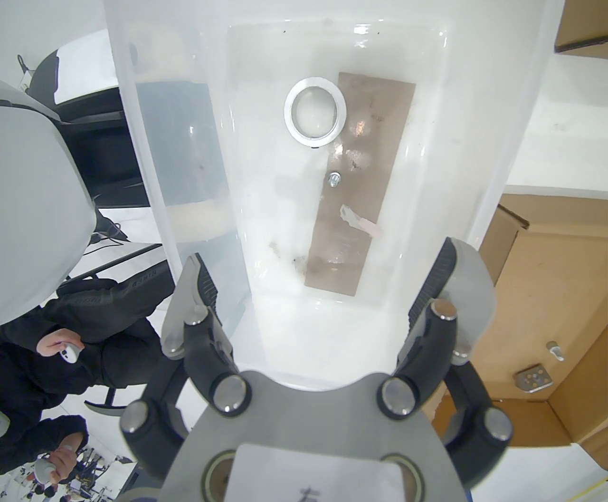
Roughly how long would you say the bracket is (millimeters)?
42
Pick the nearer of the bolt and the bracket.
bolt
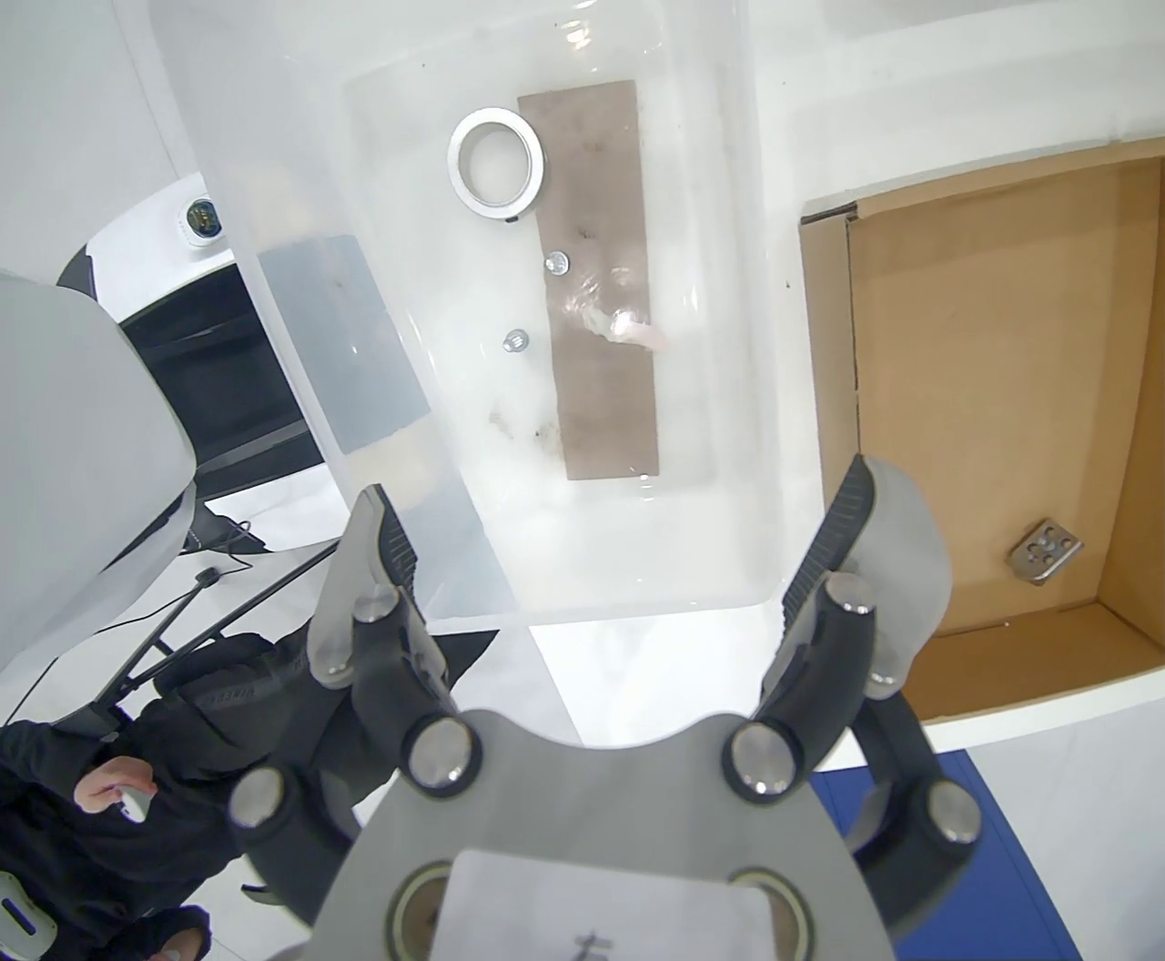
Roughly how long would you say the brown strip is (millimeters)?
216
